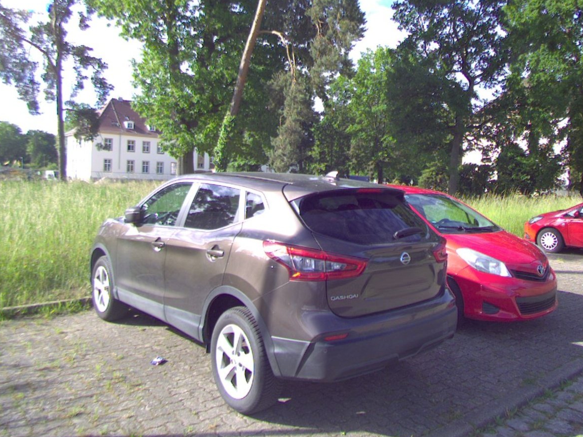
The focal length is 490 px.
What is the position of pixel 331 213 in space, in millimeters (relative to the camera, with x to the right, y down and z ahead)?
(321, -41, 3928)

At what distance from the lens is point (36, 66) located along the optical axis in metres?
41.2

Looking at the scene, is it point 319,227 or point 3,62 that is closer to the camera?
point 319,227

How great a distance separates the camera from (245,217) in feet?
11.6

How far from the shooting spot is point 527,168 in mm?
56173

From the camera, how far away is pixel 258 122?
29475 millimetres

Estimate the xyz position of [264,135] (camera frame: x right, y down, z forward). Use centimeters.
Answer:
(-164, -490, 3005)

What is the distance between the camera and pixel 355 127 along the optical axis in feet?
172

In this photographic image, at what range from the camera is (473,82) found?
113ft

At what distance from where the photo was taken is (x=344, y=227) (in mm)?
3332

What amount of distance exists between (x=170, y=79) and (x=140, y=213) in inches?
1045

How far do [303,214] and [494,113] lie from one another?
102ft

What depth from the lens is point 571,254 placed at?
1118 centimetres

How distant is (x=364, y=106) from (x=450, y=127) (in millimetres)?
20058

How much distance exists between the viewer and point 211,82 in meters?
31.5

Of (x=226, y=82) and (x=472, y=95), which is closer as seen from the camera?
(x=226, y=82)

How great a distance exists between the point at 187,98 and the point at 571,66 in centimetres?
3121

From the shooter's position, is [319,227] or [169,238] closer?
[319,227]

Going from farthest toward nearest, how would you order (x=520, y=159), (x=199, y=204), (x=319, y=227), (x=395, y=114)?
(x=520, y=159) > (x=395, y=114) > (x=199, y=204) > (x=319, y=227)

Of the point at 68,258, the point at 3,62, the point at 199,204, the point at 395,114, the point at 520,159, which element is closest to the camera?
the point at 199,204

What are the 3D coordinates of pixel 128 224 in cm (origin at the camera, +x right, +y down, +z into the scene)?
(-163, 5, 504)

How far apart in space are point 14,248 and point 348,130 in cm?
5140

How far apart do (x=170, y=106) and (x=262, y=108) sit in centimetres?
640
